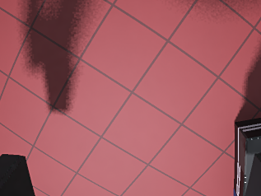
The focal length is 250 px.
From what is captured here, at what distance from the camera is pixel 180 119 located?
128mm

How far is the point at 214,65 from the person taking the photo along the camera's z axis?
0.385 ft

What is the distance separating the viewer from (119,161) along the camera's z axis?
14.0 centimetres

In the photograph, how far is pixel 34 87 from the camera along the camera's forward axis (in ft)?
0.42

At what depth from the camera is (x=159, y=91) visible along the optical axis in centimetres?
12.4

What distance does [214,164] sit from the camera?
13.6 centimetres

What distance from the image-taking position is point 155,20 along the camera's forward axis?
113 millimetres

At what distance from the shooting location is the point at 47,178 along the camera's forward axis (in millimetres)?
149
